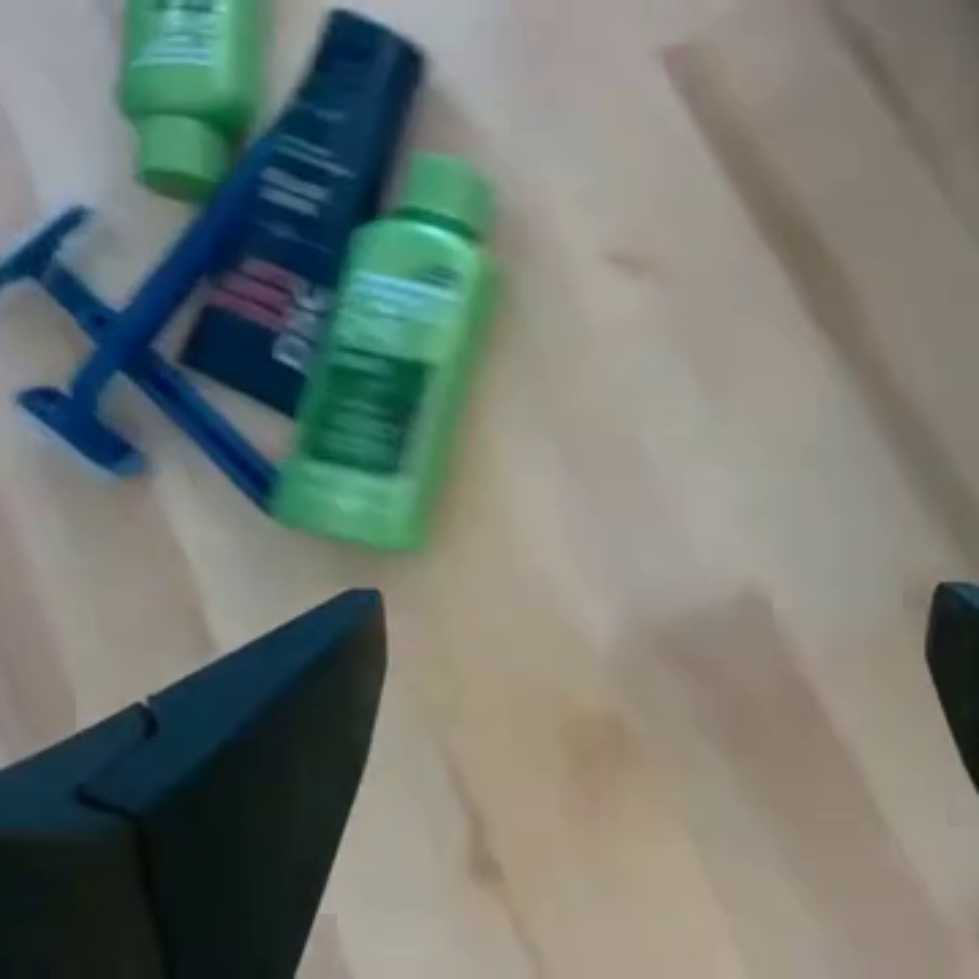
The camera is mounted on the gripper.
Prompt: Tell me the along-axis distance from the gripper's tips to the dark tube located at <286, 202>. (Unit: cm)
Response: 15.1 cm

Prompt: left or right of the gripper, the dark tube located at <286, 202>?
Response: left

